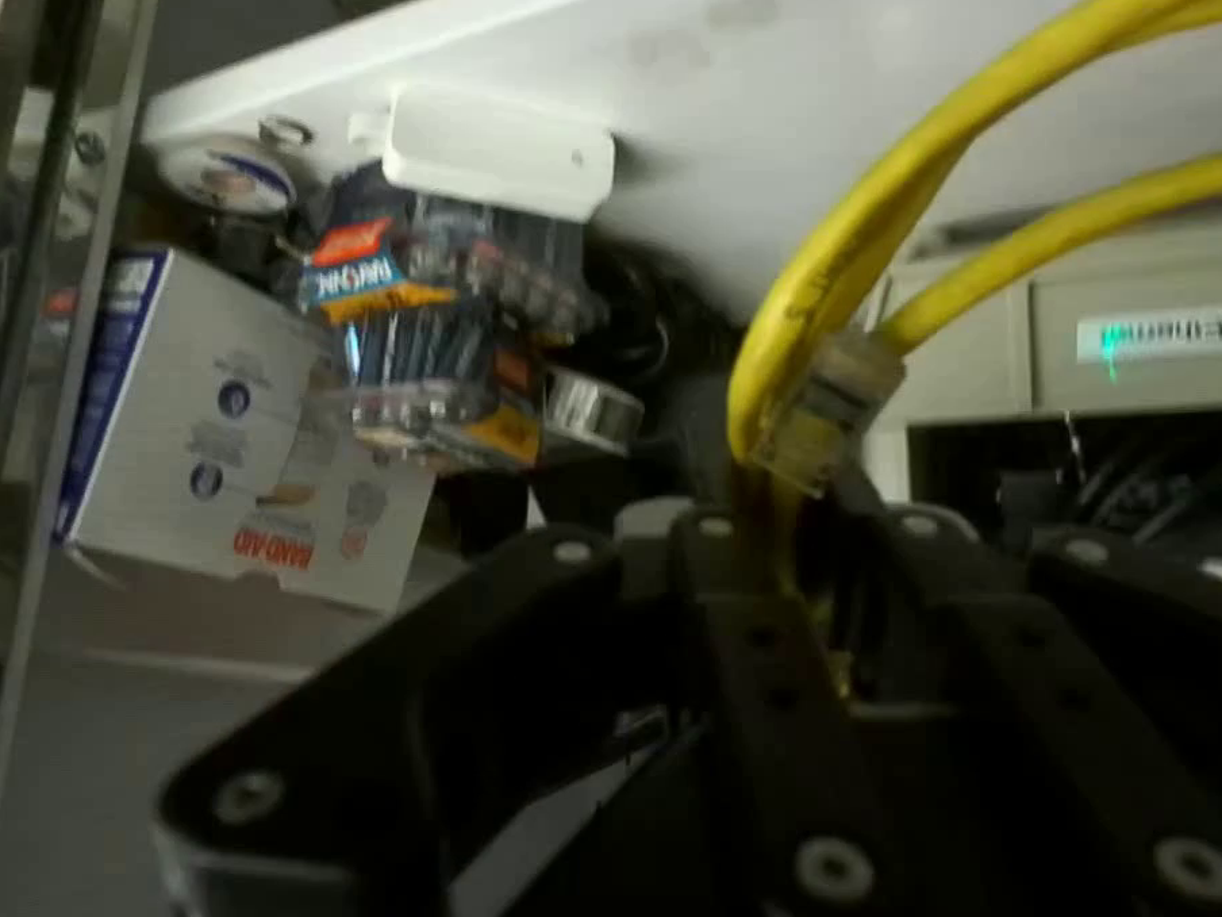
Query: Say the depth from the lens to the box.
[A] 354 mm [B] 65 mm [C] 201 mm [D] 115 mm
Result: A
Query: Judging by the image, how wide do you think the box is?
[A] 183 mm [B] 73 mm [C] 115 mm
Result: C
